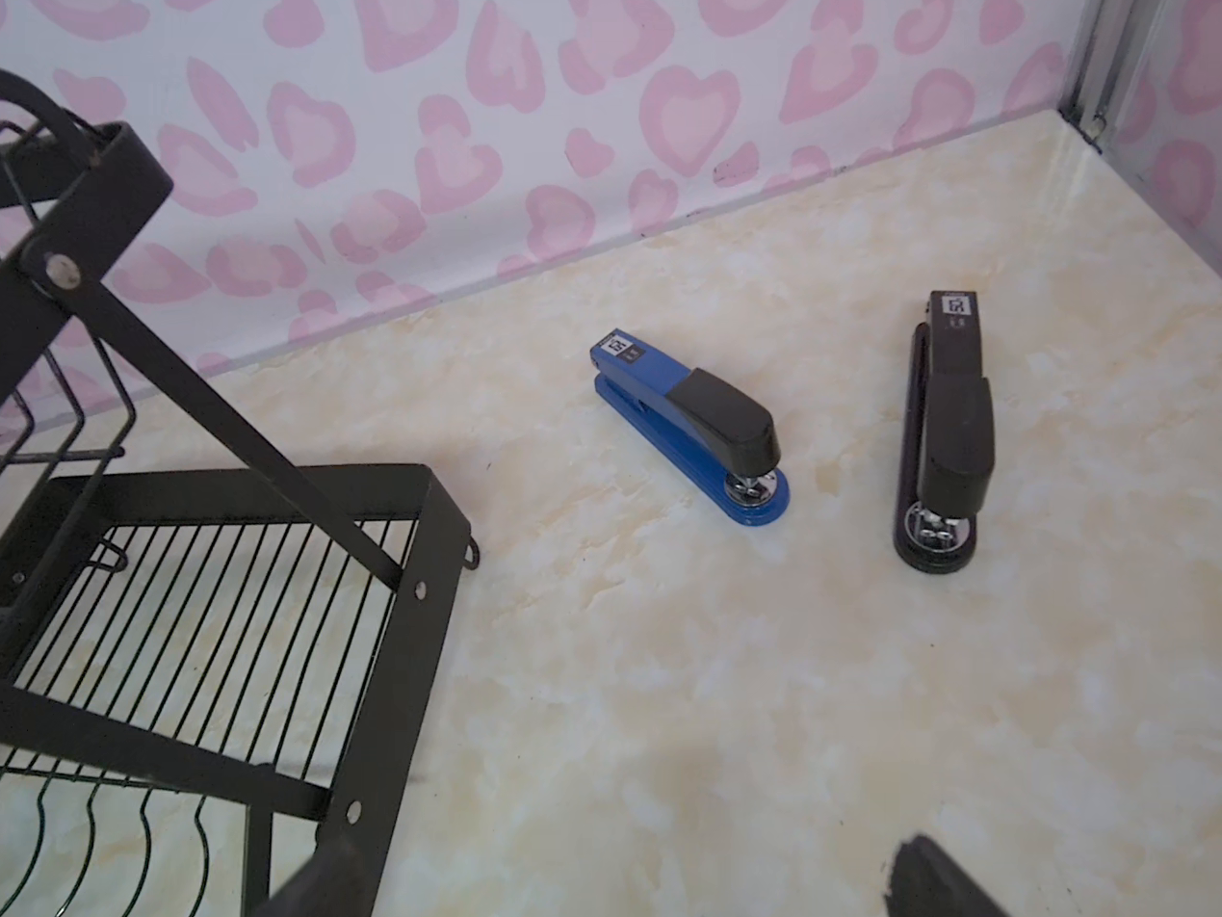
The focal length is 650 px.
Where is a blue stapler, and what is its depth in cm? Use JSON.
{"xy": [696, 417], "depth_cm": 33.2}
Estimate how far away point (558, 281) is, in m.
0.50
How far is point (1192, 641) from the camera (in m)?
0.28
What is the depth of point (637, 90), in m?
0.46
